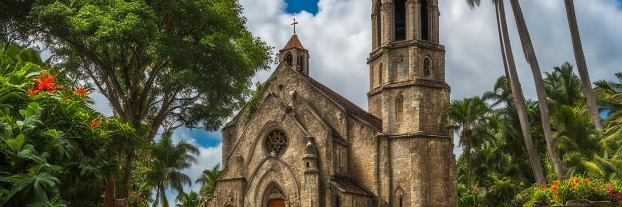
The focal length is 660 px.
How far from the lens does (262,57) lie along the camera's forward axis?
24.5 meters

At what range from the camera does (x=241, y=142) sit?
3625 cm

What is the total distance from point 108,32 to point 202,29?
367 cm

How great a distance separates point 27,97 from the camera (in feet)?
37.4

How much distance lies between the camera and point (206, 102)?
75.8 feet

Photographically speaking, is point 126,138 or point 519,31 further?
point 519,31

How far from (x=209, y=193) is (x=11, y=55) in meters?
36.0

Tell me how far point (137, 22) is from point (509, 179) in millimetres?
24550

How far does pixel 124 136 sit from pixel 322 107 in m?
21.0

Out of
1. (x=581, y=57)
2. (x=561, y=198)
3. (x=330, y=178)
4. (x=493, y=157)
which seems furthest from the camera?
(x=493, y=157)

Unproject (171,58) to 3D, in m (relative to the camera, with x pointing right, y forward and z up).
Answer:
(-4.30, 20.20, 1.40)

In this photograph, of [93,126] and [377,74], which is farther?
[377,74]

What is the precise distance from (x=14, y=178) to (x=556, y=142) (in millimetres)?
26073

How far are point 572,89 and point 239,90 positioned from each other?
2218 cm

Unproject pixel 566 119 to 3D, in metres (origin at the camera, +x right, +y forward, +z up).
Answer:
(11.60, 29.86, -0.71)

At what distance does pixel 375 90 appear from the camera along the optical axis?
1470 inches

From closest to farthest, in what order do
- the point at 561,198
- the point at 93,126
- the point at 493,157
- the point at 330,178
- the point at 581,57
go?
1. the point at 93,126
2. the point at 561,198
3. the point at 581,57
4. the point at 330,178
5. the point at 493,157

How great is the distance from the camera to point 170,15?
2166cm

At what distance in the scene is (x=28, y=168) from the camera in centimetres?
1072

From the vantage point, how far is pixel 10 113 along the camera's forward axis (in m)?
10.9

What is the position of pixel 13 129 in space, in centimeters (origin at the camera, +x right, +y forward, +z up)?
(-475, 1050, -42)

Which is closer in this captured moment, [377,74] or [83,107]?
[83,107]

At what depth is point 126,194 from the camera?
70.1 feet
